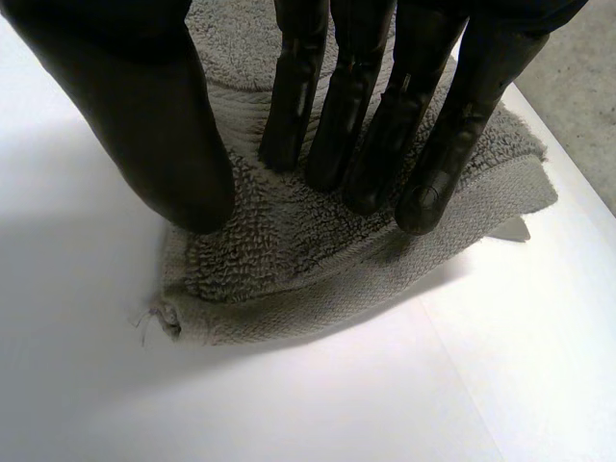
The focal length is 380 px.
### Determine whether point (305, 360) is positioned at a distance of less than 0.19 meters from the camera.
yes

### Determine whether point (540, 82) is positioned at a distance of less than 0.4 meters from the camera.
no

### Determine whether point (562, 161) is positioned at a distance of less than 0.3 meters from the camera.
no

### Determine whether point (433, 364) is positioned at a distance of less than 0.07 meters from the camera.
no

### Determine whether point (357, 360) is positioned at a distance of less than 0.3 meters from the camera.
yes

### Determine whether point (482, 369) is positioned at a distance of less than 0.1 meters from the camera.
no

